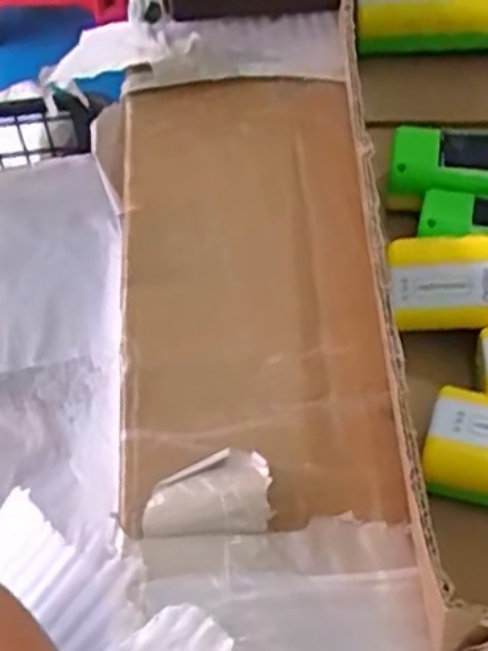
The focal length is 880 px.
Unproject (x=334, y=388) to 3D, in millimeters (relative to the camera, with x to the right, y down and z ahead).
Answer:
(41, 29, 396)

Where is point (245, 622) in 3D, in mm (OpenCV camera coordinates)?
(1, 113, 328)

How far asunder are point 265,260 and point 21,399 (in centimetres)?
53.1

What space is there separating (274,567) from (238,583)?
0.052 ft

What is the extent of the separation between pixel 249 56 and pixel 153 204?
120 mm

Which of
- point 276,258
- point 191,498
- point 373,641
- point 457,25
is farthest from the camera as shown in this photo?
point 457,25

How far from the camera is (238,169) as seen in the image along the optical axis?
1.553 ft

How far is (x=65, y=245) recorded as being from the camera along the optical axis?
1.014 m

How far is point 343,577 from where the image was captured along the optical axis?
33.9 cm

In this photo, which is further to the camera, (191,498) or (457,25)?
(457,25)

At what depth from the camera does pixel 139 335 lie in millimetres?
426

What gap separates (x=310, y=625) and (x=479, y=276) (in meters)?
0.160

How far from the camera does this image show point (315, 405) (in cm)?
39.1

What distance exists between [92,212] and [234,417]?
681 mm

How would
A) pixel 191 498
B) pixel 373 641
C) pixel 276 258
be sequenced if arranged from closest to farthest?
1. pixel 373 641
2. pixel 191 498
3. pixel 276 258

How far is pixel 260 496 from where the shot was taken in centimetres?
35.7

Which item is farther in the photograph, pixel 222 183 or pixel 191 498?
pixel 222 183

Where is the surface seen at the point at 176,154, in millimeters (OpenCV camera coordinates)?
(-36, -92, 481)

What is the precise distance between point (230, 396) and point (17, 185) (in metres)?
0.750

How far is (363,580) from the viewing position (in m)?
0.338

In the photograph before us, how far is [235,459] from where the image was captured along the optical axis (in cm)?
36.9

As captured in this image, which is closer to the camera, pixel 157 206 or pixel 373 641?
pixel 373 641

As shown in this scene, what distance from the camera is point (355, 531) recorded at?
0.354 meters
